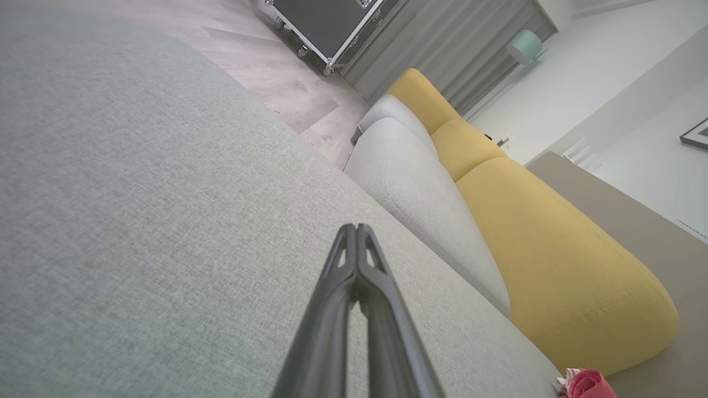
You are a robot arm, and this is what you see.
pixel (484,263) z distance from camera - 30 in
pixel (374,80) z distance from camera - 130 in
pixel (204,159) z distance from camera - 8 in
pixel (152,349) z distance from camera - 5 in
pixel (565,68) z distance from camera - 87 in
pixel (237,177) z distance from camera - 9 in
